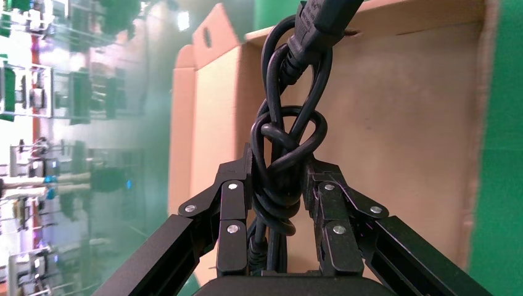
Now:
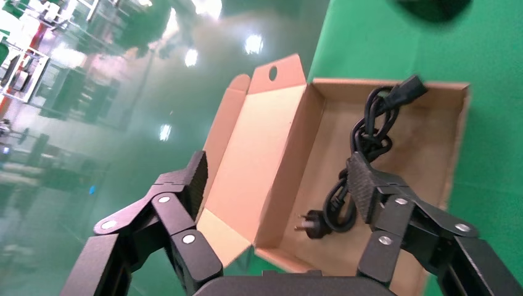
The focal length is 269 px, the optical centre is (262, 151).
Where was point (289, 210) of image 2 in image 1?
hidden
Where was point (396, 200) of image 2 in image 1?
on the gripper
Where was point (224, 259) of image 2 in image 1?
hidden
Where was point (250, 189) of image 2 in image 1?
hidden
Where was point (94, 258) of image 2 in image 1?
on the gripper
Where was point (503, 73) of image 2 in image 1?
out of view
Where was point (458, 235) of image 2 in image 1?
on the gripper
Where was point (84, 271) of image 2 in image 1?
on the gripper
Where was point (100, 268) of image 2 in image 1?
on the gripper
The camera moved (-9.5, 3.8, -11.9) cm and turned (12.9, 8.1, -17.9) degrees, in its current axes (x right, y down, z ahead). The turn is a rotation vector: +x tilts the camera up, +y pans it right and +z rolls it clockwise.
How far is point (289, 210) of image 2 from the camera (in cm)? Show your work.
Match in image 1: hidden, so can't triangulate
Estimated depth ≈ 38.4 cm
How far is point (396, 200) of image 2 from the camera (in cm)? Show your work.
Match in image 1: it moves with the camera, so can't triangulate
Estimated depth ≈ 11.2 cm
